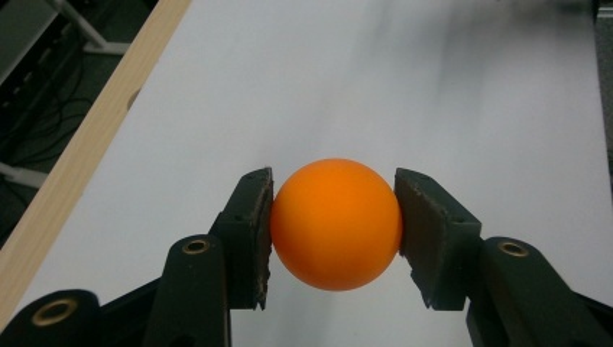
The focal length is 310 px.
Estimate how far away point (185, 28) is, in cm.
44.9
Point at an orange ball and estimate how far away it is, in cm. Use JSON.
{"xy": [334, 213], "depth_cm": 7.2}
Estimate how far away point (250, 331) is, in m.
0.26
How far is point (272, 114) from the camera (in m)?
0.35
